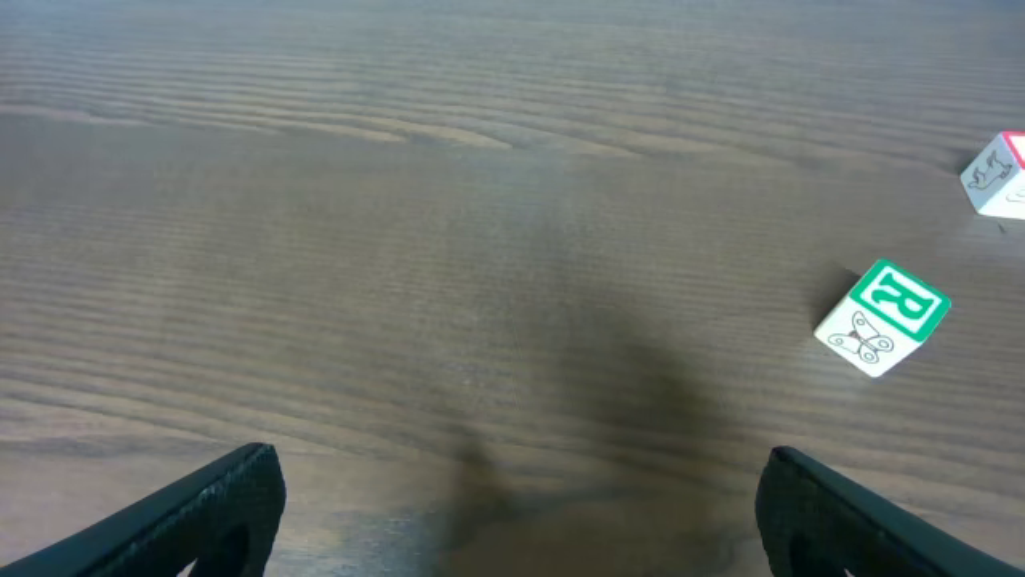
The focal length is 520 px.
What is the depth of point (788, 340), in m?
0.225
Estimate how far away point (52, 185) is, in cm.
28.4
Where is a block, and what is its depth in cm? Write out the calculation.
Pixel: (881, 322)
Edge pixels: (848, 359), (918, 280)
Apparent size = √((918 − 848)² + (359 − 280)²) = 106 px
Real size ≈ 4.0 cm
Distance = focal length × real size / apparent size = 520 × 4.0 / 106 = 19.6 cm
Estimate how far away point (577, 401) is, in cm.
21.0
